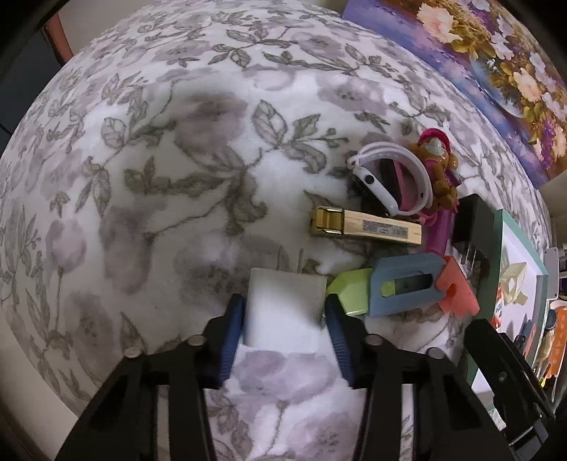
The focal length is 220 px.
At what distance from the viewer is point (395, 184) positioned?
0.14 m

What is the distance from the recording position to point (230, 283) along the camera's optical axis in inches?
5.13

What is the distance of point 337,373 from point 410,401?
9.2 cm

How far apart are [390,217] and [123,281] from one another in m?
0.19

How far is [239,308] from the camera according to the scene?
0.11 meters

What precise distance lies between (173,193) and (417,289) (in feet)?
0.59

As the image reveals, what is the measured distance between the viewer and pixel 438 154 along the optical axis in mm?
134

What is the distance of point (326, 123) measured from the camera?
0.520ft

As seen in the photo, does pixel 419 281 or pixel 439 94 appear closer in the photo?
pixel 419 281

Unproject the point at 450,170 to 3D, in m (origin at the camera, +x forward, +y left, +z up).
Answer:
(0.130, -0.137, 0.060)

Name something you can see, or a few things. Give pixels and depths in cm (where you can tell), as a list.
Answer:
- white watch (383,181)
- white charger block (283,304): 10.8 cm
- gold clip (365,227): 12.6 cm

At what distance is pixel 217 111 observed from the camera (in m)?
0.15

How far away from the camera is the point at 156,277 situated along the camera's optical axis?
124 mm

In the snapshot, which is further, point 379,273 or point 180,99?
point 180,99

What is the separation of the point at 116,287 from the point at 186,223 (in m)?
0.07

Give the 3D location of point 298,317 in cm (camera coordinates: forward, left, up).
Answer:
(10.7, -0.8, -3.8)

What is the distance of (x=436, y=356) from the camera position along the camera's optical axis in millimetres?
61

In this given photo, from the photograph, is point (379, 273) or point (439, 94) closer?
point (379, 273)
